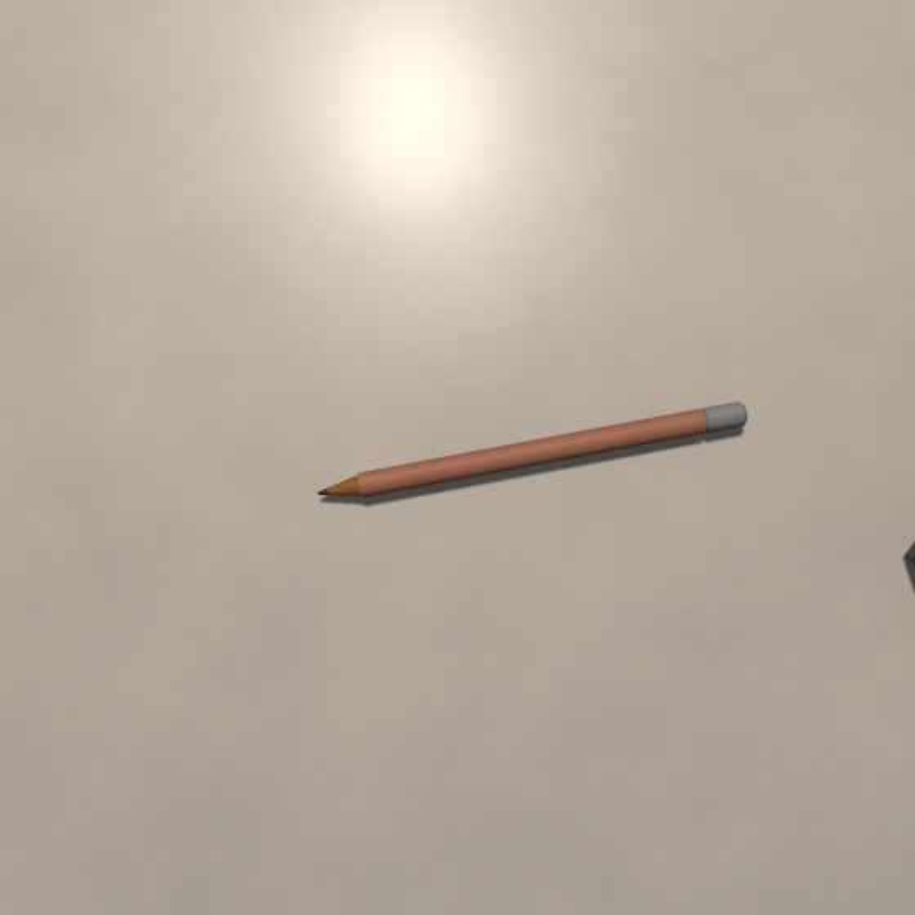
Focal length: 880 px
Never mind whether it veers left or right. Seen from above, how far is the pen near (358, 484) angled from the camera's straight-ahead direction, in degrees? approximately 77°
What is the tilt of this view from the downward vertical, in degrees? approximately 3°
